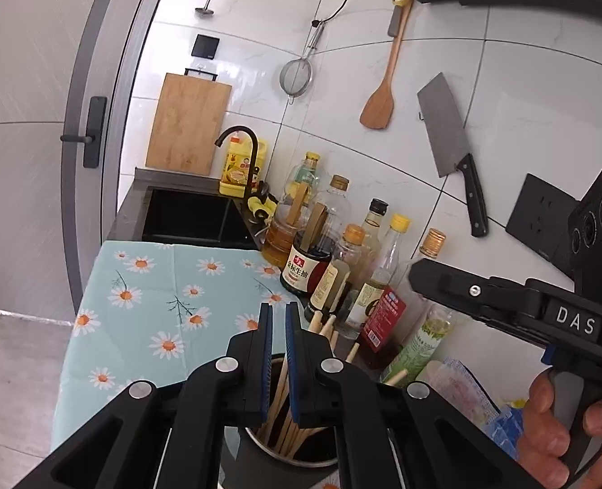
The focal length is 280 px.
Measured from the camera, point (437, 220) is 43 centimetres away.
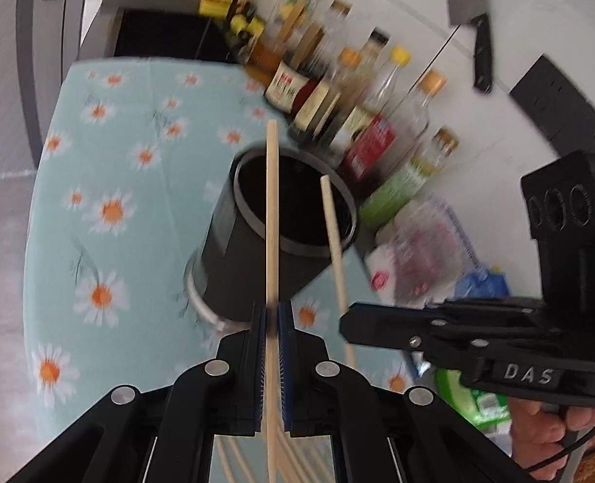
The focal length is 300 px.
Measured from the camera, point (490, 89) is 32 centimetres away.
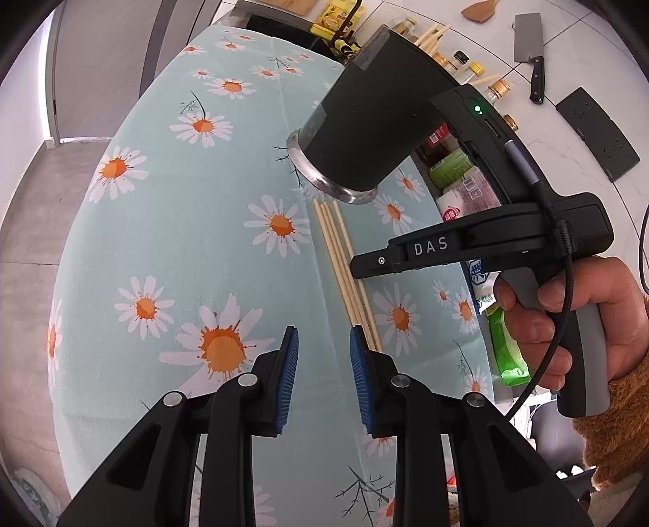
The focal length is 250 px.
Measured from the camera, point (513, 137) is 8 centimetres away.
